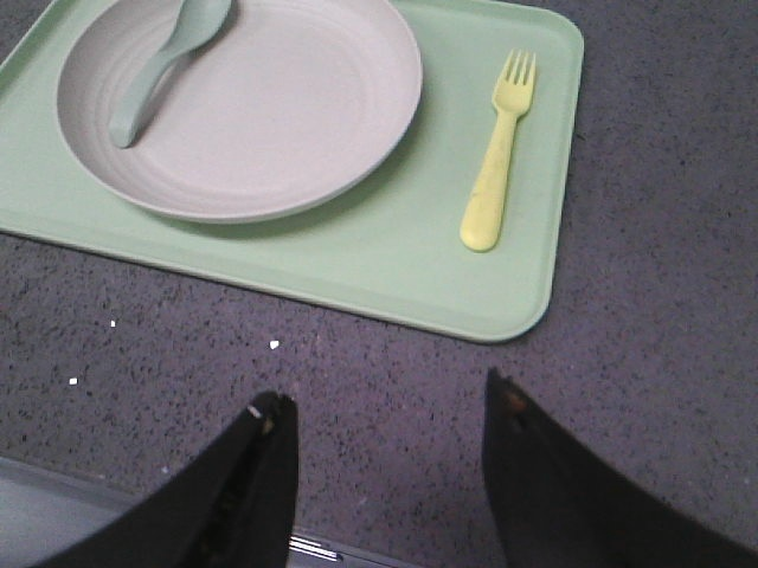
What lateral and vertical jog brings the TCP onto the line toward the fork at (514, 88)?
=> Right by 88 millimetres and up by 47 millimetres
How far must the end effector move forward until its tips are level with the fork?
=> Approx. 314 millimetres
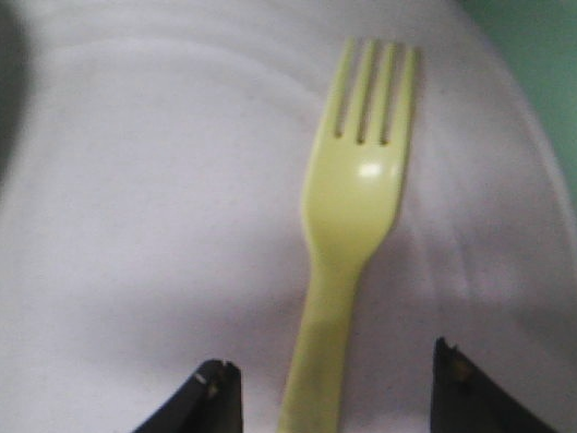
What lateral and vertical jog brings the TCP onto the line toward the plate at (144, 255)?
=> Left by 55 millimetres and up by 14 millimetres
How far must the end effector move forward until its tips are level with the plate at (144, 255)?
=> Approx. 48 millimetres
